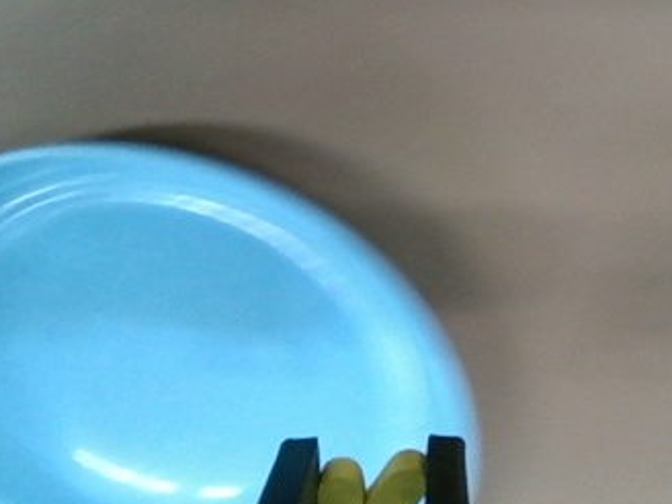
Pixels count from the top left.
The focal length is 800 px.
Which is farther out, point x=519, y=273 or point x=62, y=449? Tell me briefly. Point x=62, y=449 is the farther one.
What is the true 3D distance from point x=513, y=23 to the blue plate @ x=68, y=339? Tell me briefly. Estimated: 17.0 centimeters.
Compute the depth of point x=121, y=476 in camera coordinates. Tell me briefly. 29.2 centimeters or so.
